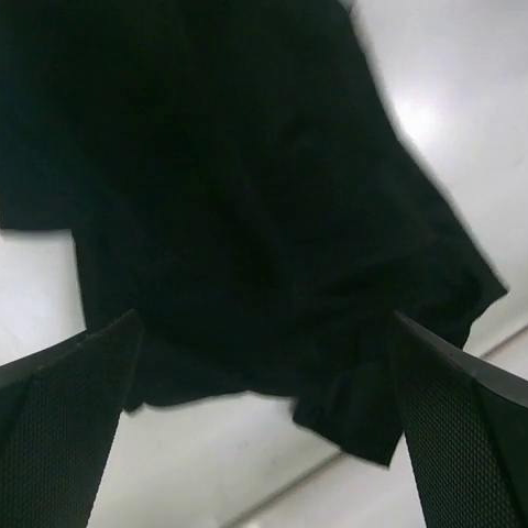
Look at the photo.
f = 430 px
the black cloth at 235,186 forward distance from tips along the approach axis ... 10cm
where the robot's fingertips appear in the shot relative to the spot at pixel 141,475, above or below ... Above
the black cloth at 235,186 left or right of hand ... Left
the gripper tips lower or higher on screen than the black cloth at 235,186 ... Lower
